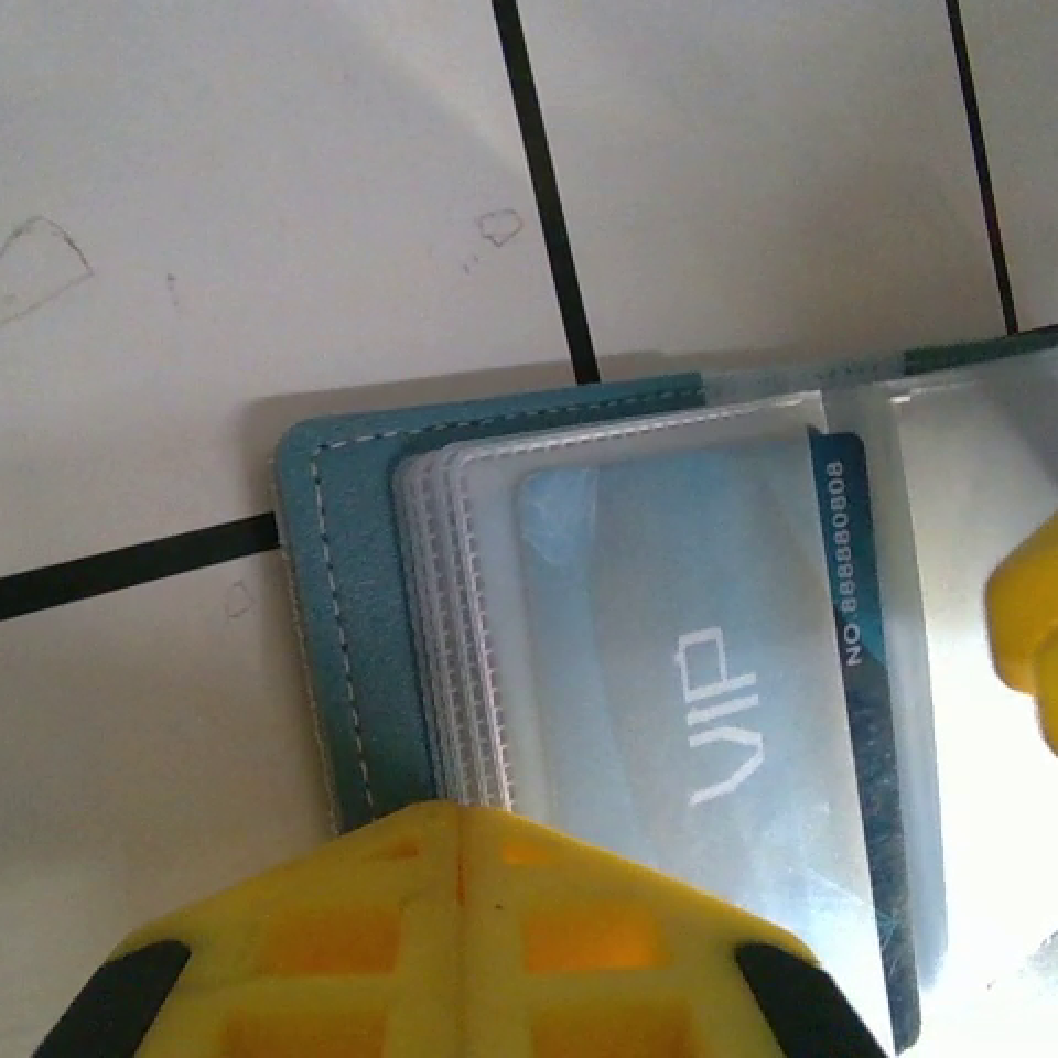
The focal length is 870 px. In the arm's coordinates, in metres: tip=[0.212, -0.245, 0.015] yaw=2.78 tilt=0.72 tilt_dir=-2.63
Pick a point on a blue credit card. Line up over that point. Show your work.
Blue credit card: pixel (688, 627)
Spot straight below the gripper: (417, 834)
Gap right in the picture ~ 0.031 m
Gap up in the picture ~ 0.023 m
Picture right, in the arm's axes = (cos(yaw), sin(yaw)) = (cos(2.78), sin(2.78)) = (-0.935, 0.354)
Picture up, in the arm's axes = (-sin(yaw), cos(yaw)) = (-0.354, -0.935)
Move = gap right * picture right + gap up * picture up = 0.031 * (-0.935, 0.354) + 0.023 * (-0.354, -0.935) = (-0.037, -0.011) m
New position = tip + move = (0.212, -0.245) + (-0.037, -0.011) = (0.175, -0.256) m
Length of the move = sqrt((-0.037)**2 + (-0.011)**2) = 0.039 m
Lined up already (within 0.02 m)? 0.039 >= 0.02, so no
